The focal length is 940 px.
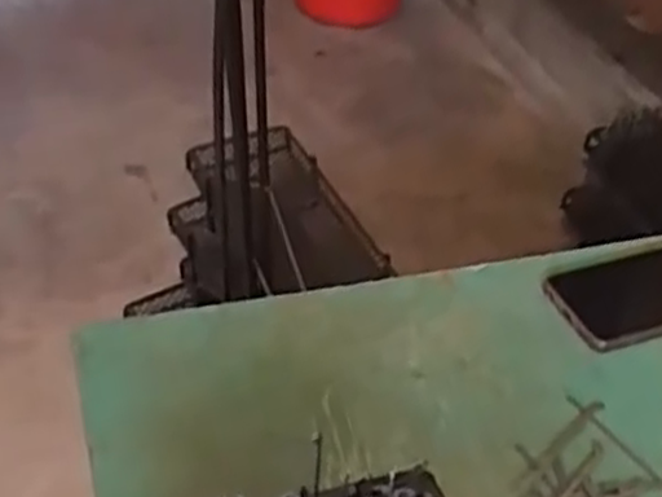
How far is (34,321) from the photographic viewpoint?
1463 mm

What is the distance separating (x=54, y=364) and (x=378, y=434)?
0.942 meters

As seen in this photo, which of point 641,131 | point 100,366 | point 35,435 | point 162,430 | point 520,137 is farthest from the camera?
point 520,137

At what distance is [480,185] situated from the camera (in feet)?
6.388

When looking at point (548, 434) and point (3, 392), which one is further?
point (3, 392)

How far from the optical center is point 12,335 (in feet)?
4.742

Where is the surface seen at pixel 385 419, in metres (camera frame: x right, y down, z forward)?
(0.034, 0.106, 0.577)

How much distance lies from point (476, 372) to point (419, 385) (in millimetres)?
42

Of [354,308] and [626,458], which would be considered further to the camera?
[354,308]

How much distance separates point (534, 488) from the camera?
21.44 inches

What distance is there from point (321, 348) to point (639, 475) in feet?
0.709

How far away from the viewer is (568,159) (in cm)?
186.2

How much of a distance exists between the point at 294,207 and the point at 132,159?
63.0cm

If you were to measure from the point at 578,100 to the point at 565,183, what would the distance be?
0.636 ft

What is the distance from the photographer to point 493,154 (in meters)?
1.925

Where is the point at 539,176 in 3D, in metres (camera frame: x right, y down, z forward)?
(0.424, -0.146, 1.883)

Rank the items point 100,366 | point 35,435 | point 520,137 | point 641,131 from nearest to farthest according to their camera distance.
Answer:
point 100,366 < point 35,435 < point 641,131 < point 520,137

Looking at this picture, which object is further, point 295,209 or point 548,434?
point 295,209

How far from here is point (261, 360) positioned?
0.616 meters

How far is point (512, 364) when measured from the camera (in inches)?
24.67

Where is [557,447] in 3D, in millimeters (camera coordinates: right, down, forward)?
(141, 123, 576)

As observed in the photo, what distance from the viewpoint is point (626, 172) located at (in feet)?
5.604

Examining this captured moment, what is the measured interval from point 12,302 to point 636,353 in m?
1.185
